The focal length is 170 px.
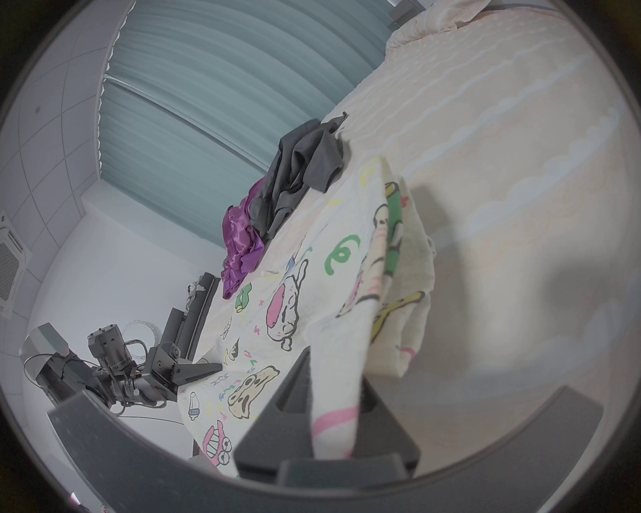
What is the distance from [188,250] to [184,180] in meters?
1.01

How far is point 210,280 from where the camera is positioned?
2.21 meters

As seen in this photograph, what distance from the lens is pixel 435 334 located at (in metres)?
0.07

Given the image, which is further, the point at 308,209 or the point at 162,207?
the point at 162,207

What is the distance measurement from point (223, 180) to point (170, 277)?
5.527 ft

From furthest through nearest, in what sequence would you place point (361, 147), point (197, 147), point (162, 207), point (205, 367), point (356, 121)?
point (162, 207) > point (197, 147) > point (356, 121) > point (361, 147) > point (205, 367)

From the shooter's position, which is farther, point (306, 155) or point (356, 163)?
point (306, 155)

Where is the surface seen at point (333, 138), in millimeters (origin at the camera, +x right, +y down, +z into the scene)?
(23, -192, 248)

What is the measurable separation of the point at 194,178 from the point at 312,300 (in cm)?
219.9

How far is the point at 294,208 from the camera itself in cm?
33.7

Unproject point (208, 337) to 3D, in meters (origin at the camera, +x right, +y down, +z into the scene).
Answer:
(-0.428, 0.311, 0.559)

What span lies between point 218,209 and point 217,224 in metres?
0.26

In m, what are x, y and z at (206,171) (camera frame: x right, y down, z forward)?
(-1.177, -0.888, 1.494)

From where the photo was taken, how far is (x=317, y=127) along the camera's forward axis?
298 millimetres

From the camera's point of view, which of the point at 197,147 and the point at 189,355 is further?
the point at 189,355

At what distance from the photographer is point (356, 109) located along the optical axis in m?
0.38

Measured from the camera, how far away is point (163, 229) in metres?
1.92

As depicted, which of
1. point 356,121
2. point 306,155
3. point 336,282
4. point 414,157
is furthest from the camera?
point 356,121

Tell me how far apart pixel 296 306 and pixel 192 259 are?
2697mm

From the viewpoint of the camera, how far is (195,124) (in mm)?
1106

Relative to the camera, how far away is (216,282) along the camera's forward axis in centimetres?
224.6

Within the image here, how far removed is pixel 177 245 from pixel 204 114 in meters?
1.76

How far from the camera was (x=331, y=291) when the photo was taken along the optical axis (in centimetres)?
7.6
